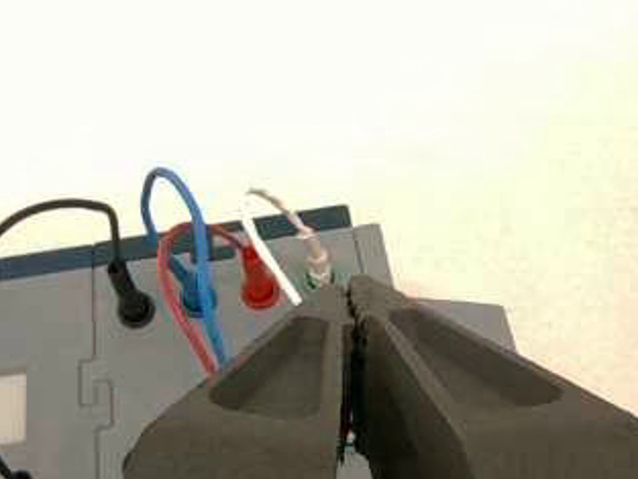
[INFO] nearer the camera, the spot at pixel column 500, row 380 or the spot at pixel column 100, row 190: The spot at pixel column 500, row 380
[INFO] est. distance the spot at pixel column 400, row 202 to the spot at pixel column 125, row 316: 16.9cm
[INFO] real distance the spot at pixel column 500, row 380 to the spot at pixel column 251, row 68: 39.9cm
